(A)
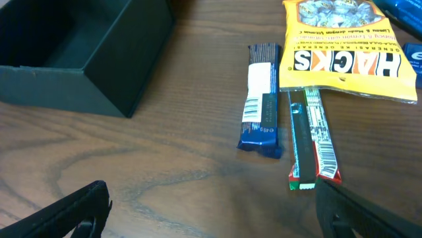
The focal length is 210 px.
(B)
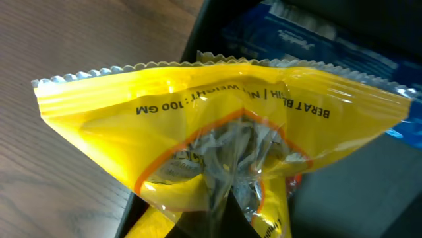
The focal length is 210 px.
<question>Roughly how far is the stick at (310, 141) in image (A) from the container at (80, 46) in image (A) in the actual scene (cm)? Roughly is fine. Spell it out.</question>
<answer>thirty-five centimetres</answer>
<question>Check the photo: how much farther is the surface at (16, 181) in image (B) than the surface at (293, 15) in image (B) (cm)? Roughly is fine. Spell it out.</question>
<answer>eight centimetres</answer>
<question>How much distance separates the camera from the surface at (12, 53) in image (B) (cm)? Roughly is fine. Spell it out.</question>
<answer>eighteen centimetres</answer>
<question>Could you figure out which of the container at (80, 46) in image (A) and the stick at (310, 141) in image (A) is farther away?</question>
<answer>the container</answer>
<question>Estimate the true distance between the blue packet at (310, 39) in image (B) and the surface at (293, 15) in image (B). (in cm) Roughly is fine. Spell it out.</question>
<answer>two centimetres</answer>
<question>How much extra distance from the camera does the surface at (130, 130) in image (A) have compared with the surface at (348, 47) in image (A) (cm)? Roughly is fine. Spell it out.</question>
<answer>four centimetres</answer>
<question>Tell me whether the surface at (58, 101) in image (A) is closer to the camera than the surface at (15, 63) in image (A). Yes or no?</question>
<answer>yes</answer>
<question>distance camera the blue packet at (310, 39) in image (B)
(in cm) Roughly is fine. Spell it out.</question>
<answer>fifteen centimetres</answer>
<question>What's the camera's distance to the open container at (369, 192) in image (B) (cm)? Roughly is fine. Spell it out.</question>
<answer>seventeen centimetres</answer>
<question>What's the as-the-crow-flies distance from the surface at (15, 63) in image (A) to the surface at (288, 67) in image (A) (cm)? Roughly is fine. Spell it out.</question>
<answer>thirty-six centimetres</answer>
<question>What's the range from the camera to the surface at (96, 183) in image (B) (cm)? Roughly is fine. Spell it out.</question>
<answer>twenty-one centimetres</answer>
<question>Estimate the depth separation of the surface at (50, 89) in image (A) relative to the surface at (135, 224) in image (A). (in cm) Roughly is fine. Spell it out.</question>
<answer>four centimetres</answer>
